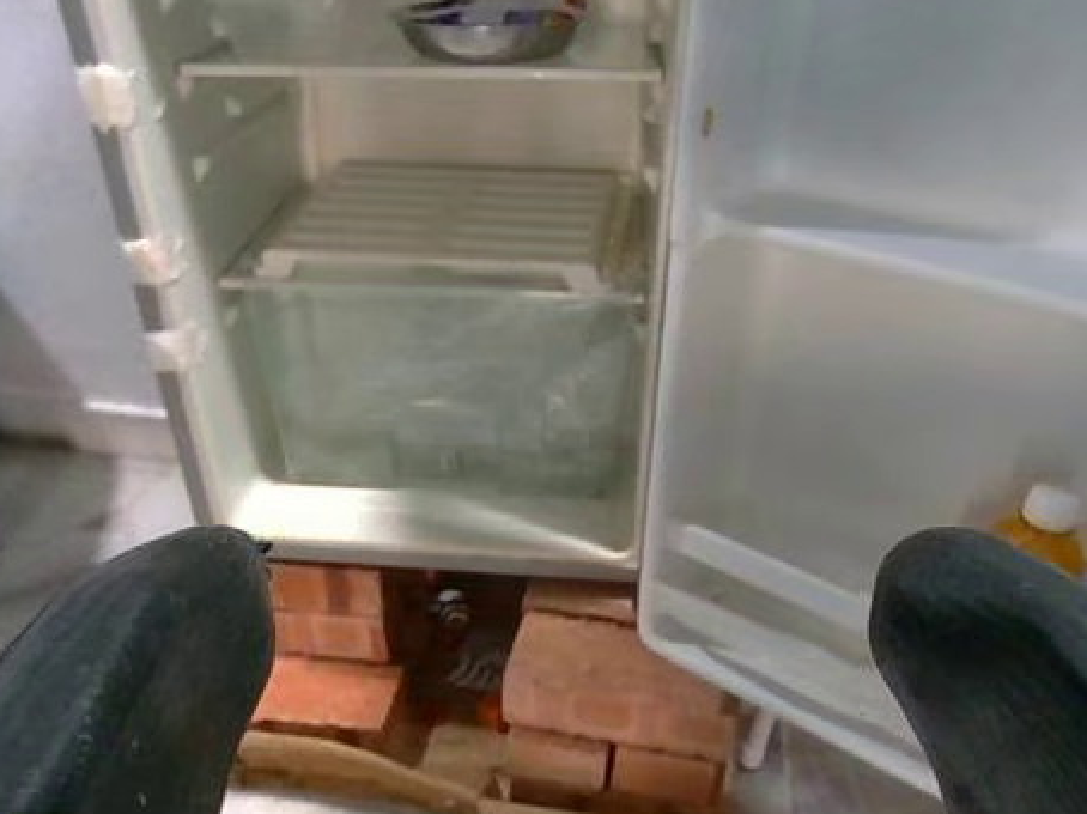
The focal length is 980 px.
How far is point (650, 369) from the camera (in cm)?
67.2
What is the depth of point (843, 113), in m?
0.542
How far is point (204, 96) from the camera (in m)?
0.795
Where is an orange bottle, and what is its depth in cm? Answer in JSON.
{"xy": [1045, 530], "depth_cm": 55.6}
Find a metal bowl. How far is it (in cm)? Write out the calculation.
Pixel: (444, 44)
Edges: (408, 40), (571, 40)
Size in pixels = 571 - 408 = 163 px
Physical size ≈ 12.4 cm
Depth = focal length × physical size / size in pixels = 980 × 12.4 / 163 = 74.6 cm
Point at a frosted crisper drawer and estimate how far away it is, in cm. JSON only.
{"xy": [492, 391], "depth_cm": 90.0}
